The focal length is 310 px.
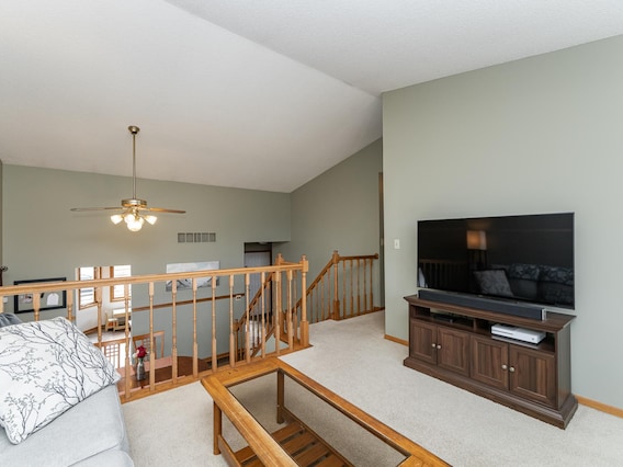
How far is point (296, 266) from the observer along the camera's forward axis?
3.26 m

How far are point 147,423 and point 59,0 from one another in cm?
315

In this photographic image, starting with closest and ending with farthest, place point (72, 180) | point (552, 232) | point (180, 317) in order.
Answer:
point (552, 232), point (72, 180), point (180, 317)

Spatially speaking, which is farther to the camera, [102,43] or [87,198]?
[87,198]

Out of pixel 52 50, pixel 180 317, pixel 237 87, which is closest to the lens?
pixel 52 50

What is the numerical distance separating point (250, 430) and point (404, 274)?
102 inches

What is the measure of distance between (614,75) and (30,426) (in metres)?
4.01

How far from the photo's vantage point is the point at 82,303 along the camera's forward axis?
7.58 m

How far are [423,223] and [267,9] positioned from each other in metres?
2.31

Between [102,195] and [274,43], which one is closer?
[274,43]

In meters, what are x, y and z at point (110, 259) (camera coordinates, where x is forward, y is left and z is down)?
(5.20, 3.42, 0.44)

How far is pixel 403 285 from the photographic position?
3572mm

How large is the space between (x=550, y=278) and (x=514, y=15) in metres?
1.91

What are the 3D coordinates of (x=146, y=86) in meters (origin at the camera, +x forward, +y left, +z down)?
(3.29, 1.77, -1.58)

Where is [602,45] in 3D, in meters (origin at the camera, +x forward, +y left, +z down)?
(2.28, -2.13, -1.38)

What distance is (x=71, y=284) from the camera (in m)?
2.11

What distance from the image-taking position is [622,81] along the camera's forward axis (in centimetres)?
222

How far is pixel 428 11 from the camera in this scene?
222 cm

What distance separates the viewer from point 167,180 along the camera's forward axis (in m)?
5.72

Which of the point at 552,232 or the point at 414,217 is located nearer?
the point at 552,232

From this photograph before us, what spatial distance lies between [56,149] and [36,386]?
4.16 meters

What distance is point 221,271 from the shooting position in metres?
2.73

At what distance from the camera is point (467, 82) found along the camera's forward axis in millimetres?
2968
